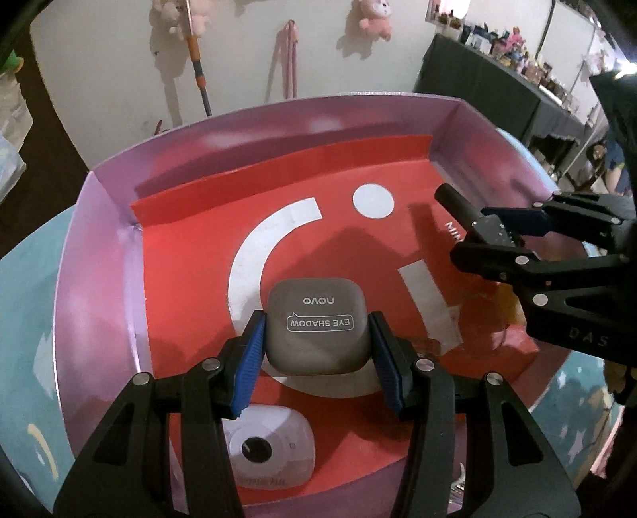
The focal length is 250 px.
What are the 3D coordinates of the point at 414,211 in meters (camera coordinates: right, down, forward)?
(0.077, -0.033, 0.179)

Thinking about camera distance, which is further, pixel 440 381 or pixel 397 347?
pixel 397 347

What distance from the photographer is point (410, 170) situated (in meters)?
0.20

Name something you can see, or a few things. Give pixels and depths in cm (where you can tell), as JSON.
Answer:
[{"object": "grey eye shadow case", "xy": [316, 324], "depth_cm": 10.5}, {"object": "pink-walled box", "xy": [99, 255]}, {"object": "white round-cornered case", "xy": [266, 450], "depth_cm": 8.0}]

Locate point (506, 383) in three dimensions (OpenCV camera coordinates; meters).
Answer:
(0.063, 0.043, 0.055)

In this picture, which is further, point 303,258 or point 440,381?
point 303,258

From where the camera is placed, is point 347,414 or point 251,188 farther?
point 251,188

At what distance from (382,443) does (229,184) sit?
0.19 m

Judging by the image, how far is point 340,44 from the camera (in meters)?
0.79

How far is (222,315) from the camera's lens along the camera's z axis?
0.451ft

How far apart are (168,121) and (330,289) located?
114.5cm

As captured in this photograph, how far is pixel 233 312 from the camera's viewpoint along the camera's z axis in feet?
0.46

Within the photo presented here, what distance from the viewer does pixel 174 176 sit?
0.15m

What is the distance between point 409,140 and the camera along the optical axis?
185 millimetres

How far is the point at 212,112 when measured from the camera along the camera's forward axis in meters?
0.89

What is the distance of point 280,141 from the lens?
0.523ft

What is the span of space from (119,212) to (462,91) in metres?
1.33

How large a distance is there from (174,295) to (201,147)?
99 millimetres
